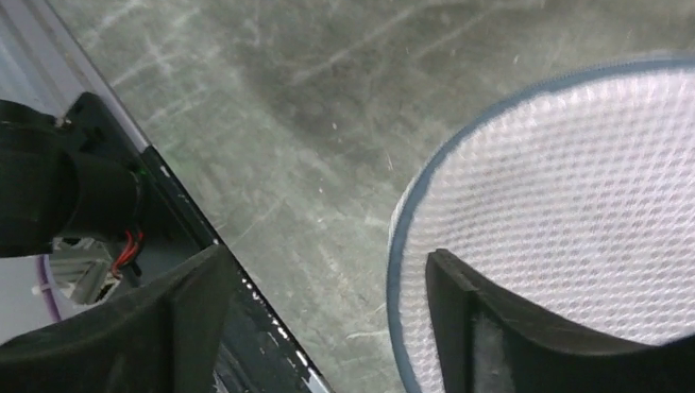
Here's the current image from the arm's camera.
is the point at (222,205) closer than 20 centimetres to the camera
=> no
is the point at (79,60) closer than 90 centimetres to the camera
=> yes
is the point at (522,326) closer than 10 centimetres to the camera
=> yes
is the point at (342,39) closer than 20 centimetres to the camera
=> no
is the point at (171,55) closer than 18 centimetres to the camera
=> no
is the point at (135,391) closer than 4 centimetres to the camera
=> no
